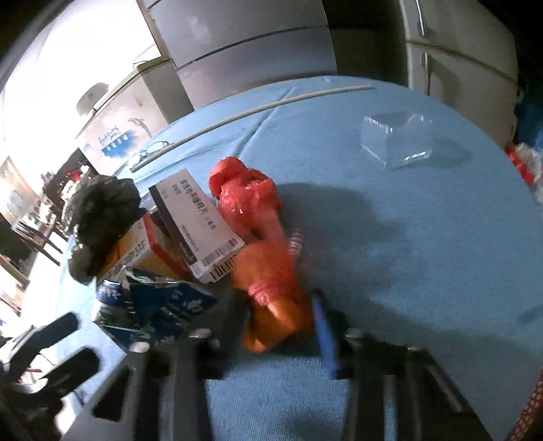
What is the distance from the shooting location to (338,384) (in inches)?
3.56

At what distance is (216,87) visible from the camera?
58.8 centimetres

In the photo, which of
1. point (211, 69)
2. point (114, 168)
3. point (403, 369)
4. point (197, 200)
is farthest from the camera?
point (114, 168)

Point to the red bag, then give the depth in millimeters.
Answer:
[247, 200], 131 millimeters

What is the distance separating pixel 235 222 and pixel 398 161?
17.0cm

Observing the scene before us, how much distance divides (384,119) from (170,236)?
225mm

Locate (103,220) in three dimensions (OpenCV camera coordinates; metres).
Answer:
(-0.150, -0.016, 0.137)

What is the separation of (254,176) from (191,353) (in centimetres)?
12.5

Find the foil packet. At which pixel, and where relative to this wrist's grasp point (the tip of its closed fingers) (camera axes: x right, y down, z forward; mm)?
[152,306], offset (-78, 6, -20)

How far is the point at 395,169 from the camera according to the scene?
17.1cm

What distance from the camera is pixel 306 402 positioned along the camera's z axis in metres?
0.088

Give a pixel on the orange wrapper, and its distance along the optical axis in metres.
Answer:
(275, 306), 0.103 metres

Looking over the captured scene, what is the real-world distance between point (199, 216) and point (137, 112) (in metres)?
1.091

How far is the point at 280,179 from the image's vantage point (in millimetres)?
201

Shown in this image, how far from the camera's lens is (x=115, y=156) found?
1048 millimetres

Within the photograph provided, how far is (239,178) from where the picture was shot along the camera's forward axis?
0.472ft

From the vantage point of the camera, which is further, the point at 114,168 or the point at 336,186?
the point at 114,168

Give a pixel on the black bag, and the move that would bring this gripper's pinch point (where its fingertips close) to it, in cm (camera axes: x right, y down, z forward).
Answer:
(105, 217), offset (-15.0, -5.5, 0.9)

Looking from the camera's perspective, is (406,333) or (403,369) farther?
(406,333)

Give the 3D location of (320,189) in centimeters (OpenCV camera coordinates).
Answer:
(4.1, -4.4, 17.9)

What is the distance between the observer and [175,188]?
176 millimetres

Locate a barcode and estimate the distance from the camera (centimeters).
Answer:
[222, 269], 14.7 centimeters

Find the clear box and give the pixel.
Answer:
[396, 138]
